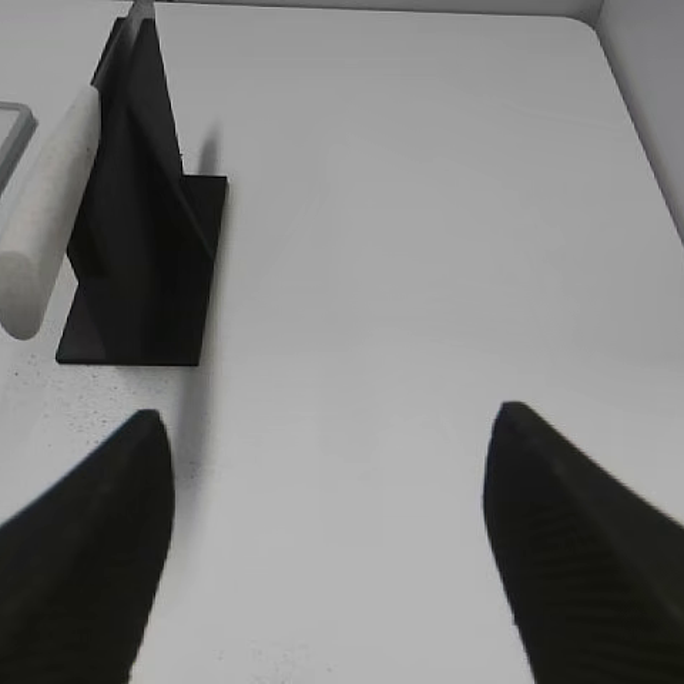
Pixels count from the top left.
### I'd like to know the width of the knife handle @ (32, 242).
I'd estimate 2.3 centimetres.

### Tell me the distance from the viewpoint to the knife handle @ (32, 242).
About 24.7 centimetres.

